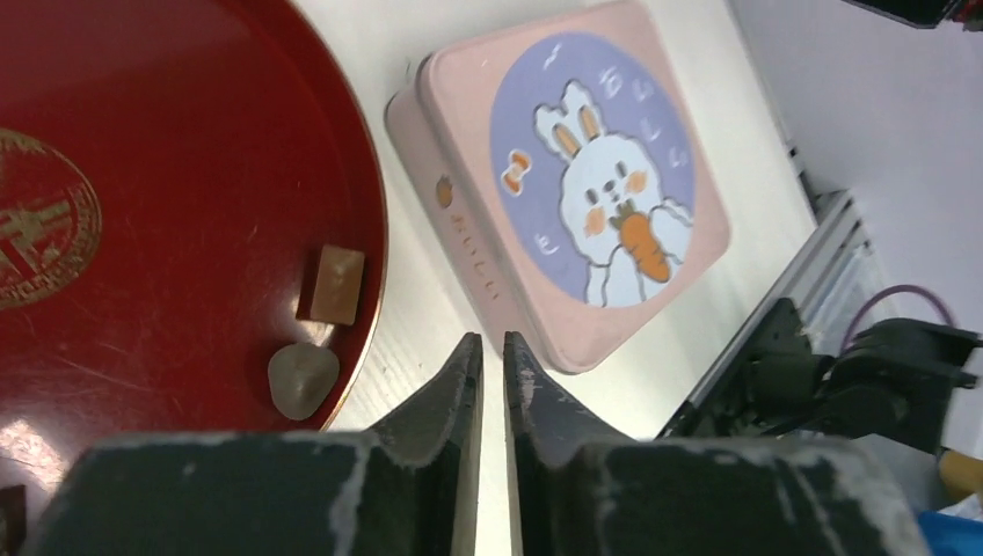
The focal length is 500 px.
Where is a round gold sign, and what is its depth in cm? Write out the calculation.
Pixel: (49, 203)
Edge pixels: (51, 147), (51, 294)
Span in pixels = 294 - 147 = 147 px
Real span ≈ 5.9 cm
Depth = focal length · real span / span in pixels = 500 · 5.9 / 147 = 20.1 cm
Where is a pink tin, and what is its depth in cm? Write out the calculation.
Pixel: (540, 124)
Edge pixels: (500, 32), (633, 332)
Span in pixels = √((633 - 500)² + (332 - 32)²) = 328 px
Real span ≈ 17.9 cm
Depth = focal length · real span / span in pixels = 500 · 17.9 / 328 = 27.3 cm
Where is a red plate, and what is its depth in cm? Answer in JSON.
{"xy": [189, 167], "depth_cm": 22.5}
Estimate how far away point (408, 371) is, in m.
0.277
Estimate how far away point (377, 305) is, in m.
0.241
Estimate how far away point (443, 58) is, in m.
0.238
